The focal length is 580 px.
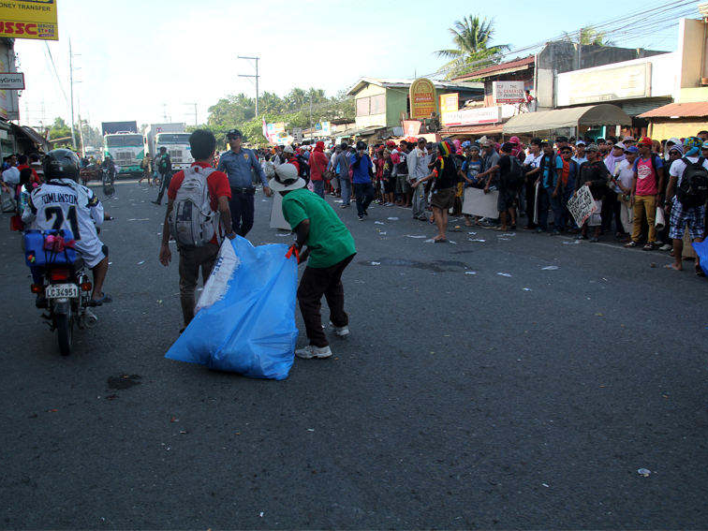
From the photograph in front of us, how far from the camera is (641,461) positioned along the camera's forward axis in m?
3.05

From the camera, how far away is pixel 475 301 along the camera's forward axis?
635 cm

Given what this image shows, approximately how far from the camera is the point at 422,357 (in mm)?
4675

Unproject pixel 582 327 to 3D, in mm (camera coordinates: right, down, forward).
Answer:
(2108, 571, 5378)

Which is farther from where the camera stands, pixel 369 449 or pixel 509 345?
pixel 509 345

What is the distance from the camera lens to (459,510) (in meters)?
2.68

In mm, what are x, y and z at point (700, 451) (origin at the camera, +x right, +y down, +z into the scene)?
(1866, 1004, 3131)

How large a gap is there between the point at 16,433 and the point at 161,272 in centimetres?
464

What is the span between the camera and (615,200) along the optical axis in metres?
10.6

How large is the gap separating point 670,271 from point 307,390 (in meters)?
5.94

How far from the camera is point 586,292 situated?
6.70m

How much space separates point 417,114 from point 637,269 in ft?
69.7

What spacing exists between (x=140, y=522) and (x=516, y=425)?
212 centimetres

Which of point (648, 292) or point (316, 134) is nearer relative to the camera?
point (648, 292)

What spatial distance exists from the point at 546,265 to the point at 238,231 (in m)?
4.63

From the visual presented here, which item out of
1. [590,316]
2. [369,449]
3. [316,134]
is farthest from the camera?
[316,134]

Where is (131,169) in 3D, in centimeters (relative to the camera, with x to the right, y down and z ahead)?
(-1572, -676, 4143)

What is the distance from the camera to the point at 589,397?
385 cm

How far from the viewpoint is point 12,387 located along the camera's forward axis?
4215 millimetres

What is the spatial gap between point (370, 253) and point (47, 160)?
520 centimetres

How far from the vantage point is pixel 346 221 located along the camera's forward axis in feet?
44.3

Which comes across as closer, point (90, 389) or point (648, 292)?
point (90, 389)

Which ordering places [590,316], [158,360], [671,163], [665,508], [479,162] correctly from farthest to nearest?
[479,162], [671,163], [590,316], [158,360], [665,508]
